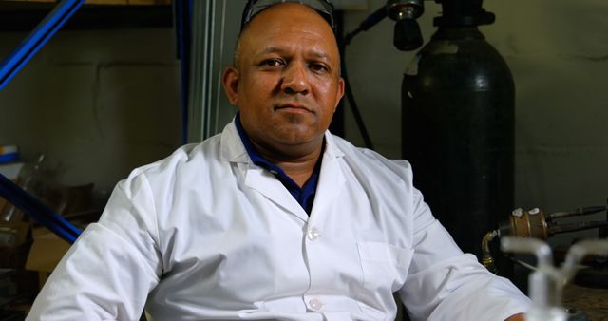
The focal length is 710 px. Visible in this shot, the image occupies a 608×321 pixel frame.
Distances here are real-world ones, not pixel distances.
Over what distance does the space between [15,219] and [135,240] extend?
1171 millimetres

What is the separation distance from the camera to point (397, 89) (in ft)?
6.64

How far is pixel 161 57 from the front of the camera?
7.68 ft

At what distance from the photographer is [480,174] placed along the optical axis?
1632mm

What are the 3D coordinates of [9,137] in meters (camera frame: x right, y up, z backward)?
(-1.10, 0.09, -2.63)

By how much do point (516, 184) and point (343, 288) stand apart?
2.94 feet

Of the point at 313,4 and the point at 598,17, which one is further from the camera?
the point at 598,17

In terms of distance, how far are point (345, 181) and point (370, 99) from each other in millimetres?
821

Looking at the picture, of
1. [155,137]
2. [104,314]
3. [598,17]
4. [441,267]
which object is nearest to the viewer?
[104,314]

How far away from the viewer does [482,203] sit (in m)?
1.64

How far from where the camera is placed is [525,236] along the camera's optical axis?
128cm

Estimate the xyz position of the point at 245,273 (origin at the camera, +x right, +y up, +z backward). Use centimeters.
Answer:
(-9, -18, -112)

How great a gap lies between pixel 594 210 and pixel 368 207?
427 mm

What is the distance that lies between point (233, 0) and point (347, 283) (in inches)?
33.6

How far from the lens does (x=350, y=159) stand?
1.34 meters

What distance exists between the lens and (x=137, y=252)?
3.51 ft

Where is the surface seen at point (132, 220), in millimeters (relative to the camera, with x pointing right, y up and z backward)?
(-261, -92, -1082)

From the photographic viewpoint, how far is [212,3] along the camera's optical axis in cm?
175

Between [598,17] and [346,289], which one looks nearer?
[346,289]

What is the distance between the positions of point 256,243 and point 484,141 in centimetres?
72

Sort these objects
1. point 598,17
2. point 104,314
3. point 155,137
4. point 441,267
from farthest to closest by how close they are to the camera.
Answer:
point 155,137, point 598,17, point 441,267, point 104,314

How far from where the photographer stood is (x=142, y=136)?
2426mm

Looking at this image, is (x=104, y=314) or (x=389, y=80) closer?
(x=104, y=314)
